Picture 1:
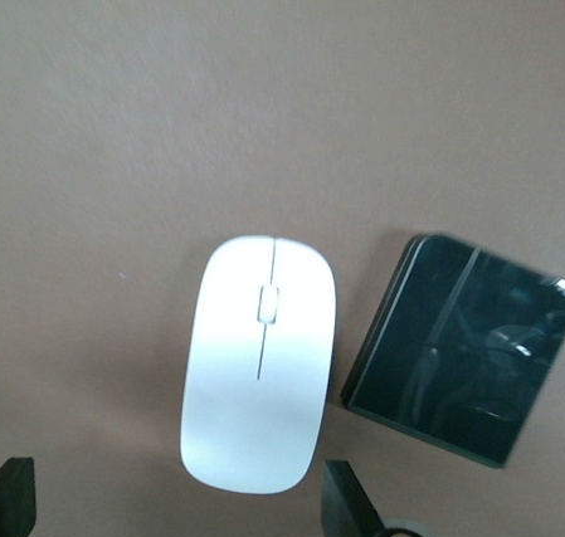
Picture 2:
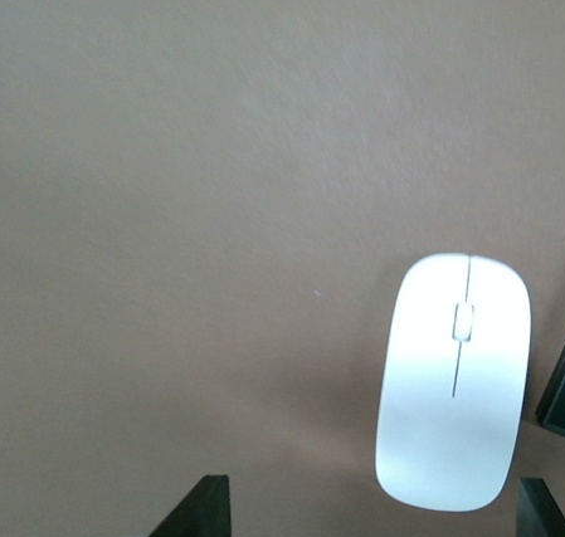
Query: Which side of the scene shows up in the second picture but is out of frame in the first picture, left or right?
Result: left
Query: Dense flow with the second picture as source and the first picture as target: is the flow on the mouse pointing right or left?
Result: left
